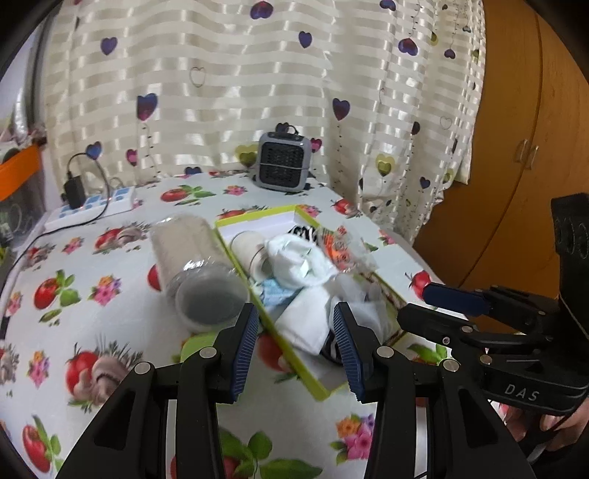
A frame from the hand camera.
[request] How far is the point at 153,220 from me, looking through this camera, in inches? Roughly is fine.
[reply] approx. 14 in
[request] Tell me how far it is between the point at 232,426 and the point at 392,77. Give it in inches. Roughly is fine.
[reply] approx. 32 in
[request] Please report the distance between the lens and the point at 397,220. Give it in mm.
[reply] approx. 981 mm
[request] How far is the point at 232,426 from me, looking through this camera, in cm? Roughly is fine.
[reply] approx. 15 cm
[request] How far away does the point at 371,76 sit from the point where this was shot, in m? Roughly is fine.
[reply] approx. 0.42 m
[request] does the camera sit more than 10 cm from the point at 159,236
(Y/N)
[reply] Y
